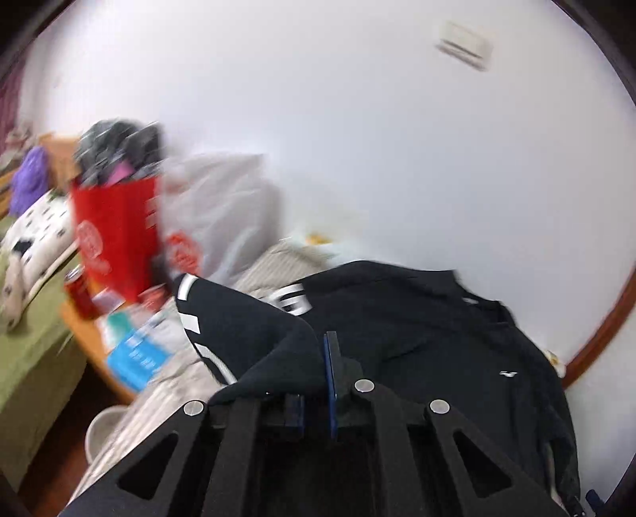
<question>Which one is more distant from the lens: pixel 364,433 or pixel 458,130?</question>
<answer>pixel 458,130</answer>
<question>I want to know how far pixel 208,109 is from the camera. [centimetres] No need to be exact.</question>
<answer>39</answer>
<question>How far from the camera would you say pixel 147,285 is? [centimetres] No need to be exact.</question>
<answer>42</answer>
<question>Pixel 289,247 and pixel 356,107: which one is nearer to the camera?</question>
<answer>pixel 356,107</answer>
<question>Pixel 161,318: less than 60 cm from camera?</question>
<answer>Yes.</answer>
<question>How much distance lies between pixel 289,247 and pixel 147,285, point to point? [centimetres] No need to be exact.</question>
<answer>31</answer>
